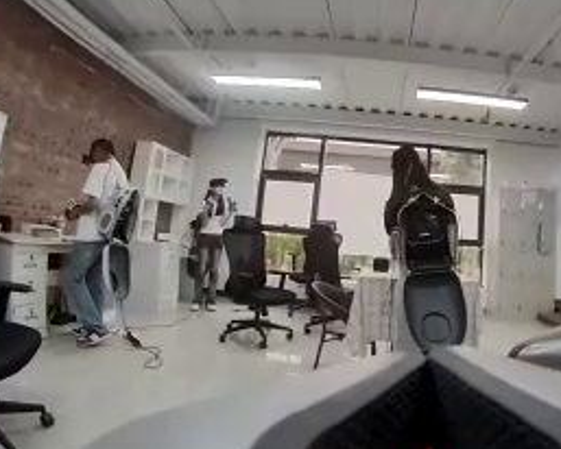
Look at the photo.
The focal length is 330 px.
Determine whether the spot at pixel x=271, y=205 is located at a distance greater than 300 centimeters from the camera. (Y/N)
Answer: Y.
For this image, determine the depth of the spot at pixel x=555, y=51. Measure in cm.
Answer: 184.9 centimeters.
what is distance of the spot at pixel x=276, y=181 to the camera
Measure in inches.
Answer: 166.4 inches.
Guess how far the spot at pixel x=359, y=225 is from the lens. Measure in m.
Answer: 4.006 meters.
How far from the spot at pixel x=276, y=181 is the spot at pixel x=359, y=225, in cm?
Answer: 117.7 centimeters.
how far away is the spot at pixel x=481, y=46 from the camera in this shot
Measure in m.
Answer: 2.161 meters.
